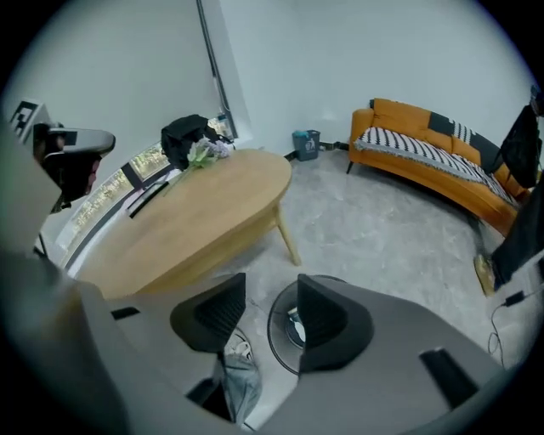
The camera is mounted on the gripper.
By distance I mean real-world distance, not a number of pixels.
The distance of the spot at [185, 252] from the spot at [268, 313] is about 17.7 inches.
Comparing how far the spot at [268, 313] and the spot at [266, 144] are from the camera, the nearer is the spot at [268, 313].
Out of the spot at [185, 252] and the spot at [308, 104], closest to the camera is the spot at [185, 252].
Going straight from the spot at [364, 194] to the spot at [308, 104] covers 47.2 inches.
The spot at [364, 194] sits 32.5 inches from the camera.
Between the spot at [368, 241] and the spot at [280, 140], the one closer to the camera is the spot at [368, 241].
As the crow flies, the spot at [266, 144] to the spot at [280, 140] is 7.5 inches.
